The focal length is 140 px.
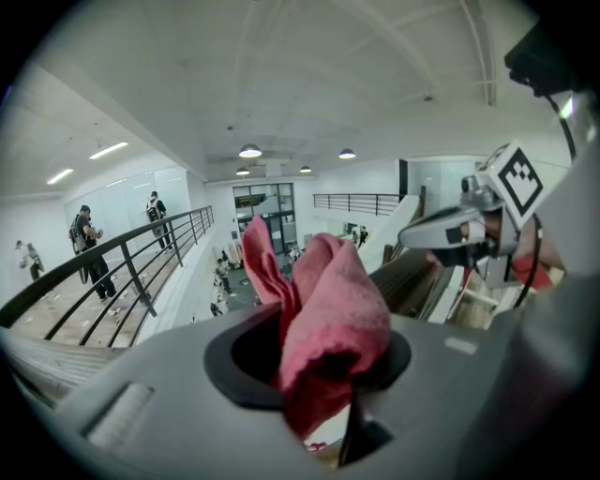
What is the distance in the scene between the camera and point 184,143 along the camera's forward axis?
86.76 inches

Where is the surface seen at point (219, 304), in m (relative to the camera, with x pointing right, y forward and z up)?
(-2.433, 3.636, -2.152)

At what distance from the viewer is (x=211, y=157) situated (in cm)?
506.5

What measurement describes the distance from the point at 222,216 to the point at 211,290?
425.8cm

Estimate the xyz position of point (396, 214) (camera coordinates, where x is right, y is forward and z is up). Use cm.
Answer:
(211.1, 275.7, 41.5)

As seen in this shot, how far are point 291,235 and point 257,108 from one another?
6991mm

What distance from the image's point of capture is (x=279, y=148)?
18.930ft

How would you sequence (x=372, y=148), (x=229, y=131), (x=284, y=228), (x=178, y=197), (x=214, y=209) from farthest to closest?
(x=284, y=228)
(x=214, y=209)
(x=372, y=148)
(x=229, y=131)
(x=178, y=197)

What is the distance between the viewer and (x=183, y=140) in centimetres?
211.7

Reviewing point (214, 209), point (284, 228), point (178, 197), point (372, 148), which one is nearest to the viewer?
point (178, 197)

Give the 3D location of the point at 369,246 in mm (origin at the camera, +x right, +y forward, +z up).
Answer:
(1348, 2574, -256)

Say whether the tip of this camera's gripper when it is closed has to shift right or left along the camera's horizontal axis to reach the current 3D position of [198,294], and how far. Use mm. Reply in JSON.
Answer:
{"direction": "left", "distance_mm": 1749}

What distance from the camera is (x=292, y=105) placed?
120.00 inches

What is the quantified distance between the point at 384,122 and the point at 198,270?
6.319 meters

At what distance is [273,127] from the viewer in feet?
13.430

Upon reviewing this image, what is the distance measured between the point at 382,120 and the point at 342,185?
3.274 metres

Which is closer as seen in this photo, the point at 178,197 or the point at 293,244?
the point at 178,197

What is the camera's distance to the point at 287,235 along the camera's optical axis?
884.0 centimetres

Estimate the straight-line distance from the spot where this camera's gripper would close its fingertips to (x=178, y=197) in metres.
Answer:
4.703

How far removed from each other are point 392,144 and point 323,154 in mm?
3604

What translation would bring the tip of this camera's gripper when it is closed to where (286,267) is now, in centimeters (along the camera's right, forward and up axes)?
(-69.6, 655.3, -162.6)

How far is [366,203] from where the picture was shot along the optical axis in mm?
5346

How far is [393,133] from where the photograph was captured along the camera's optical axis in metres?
3.389

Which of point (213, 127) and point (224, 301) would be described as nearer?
point (213, 127)

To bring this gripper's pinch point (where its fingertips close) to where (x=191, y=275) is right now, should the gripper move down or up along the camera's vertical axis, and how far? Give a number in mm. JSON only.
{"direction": "down", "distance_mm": 598}

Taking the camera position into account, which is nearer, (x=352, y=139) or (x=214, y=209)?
(x=352, y=139)

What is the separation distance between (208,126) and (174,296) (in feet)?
14.594
